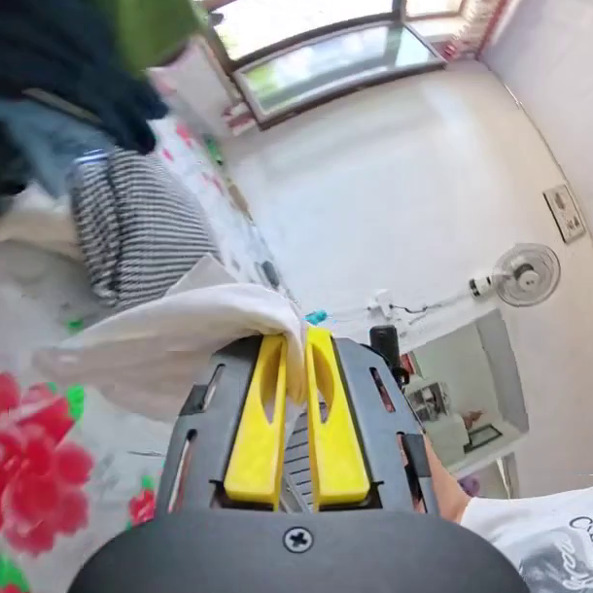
**Question:** Quick one: the spot at pixel x=329, y=202 or the spot at pixel x=145, y=478, which is farther out from the camera? Tell me briefly.
**Answer:** The spot at pixel x=329, y=202 is deeper.

**Question:** Quick one: the spot at pixel x=369, y=433 or the spot at pixel x=309, y=161, which is farther out from the camera? Tell me briefly.
**Answer:** The spot at pixel x=309, y=161 is deeper.

**Question:** Quick one: the spot at pixel x=375, y=451 or the spot at pixel x=439, y=188, which is farther out from the camera? Tell me briefly.
**Answer:** The spot at pixel x=439, y=188 is deeper.

**Question:** camera to the spot at pixel x=289, y=155 distance pls
Tell me briefly.
**Answer:** The spot at pixel x=289, y=155 sits about 1.71 meters away.

**Question:** What's the as-the-crow-flies distance from the spot at pixel x=309, y=161 to the spot at pixel x=439, y=188? Tell me briefly.
**Answer:** Straight line: 0.85 meters.

